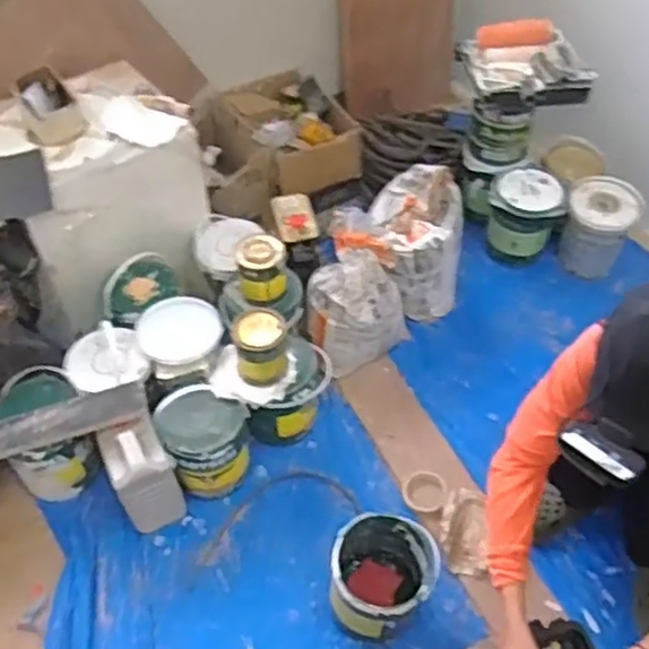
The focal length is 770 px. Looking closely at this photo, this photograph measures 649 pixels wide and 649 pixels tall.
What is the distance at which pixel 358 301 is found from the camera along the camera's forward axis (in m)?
1.682

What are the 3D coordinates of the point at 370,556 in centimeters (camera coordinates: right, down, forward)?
(8.9, 45.1, 149.6)

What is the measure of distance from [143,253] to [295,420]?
50.5 cm

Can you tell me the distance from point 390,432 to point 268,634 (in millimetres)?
493

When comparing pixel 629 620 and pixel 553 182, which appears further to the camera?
pixel 553 182

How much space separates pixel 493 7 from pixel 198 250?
4.209 ft

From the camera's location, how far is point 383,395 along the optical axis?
177.8 centimetres

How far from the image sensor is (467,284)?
200.7 cm

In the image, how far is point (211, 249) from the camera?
1.773 meters

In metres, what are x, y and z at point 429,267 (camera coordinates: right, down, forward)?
(0.247, -0.135, 1.799)

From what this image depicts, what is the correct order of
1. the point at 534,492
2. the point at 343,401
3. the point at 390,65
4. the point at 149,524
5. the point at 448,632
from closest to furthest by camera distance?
the point at 534,492, the point at 448,632, the point at 149,524, the point at 343,401, the point at 390,65

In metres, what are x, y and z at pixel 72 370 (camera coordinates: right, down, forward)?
(-0.499, 0.091, 1.550)

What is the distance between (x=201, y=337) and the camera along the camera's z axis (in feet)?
5.389

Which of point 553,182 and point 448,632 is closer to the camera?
point 448,632

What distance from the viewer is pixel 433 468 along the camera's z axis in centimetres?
166.2

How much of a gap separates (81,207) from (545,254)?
1.211m

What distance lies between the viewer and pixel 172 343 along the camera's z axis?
1.626 m

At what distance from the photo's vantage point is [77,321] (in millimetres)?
1755

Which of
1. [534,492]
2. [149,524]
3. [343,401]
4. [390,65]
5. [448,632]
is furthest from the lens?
[390,65]

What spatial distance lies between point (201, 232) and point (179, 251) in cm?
7.0

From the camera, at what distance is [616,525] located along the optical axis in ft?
4.884

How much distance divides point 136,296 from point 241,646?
2.490 ft

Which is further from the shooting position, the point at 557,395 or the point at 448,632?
the point at 448,632
